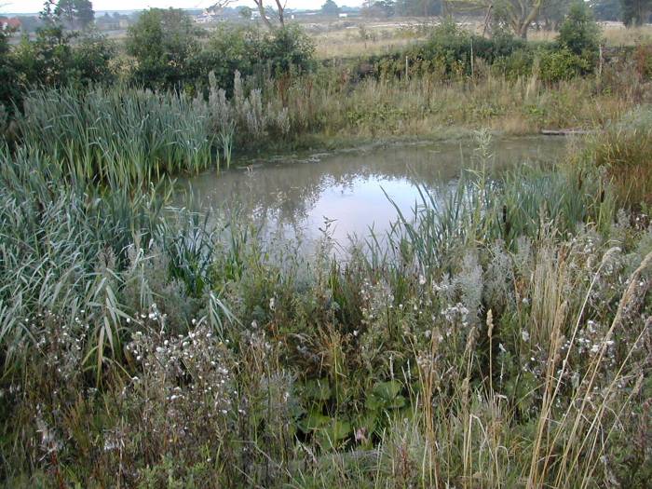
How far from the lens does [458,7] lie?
31531 mm

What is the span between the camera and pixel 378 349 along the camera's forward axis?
3.07 metres

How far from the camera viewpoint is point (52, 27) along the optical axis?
1054 cm

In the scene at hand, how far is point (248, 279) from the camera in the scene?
3676 mm

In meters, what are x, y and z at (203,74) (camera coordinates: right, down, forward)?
(-1.96, -2.73, 11.12)

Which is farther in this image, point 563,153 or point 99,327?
point 563,153

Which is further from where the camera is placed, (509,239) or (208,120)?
(208,120)

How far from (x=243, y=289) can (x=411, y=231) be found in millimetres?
1174

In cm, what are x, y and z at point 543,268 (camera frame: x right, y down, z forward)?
(102, 11, 325)

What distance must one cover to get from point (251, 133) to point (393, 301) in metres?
6.68

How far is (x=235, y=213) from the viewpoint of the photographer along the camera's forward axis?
473 cm

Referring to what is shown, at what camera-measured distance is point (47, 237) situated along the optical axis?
3.75 metres

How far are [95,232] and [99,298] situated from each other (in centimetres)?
86

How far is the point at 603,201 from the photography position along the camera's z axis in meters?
5.32

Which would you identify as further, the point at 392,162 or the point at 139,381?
the point at 392,162

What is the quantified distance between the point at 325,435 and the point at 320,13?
65305 millimetres

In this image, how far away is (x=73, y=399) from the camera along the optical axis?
2.74 m

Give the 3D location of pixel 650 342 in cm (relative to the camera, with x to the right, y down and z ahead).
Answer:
(125, 38, 268)

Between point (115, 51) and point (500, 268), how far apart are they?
30.2 feet

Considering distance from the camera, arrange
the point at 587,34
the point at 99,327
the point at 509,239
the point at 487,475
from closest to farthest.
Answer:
the point at 487,475 → the point at 99,327 → the point at 509,239 → the point at 587,34

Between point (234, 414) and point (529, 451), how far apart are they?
1063 millimetres

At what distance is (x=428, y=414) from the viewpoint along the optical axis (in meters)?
1.96

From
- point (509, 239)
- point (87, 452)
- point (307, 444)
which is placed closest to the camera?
point (87, 452)
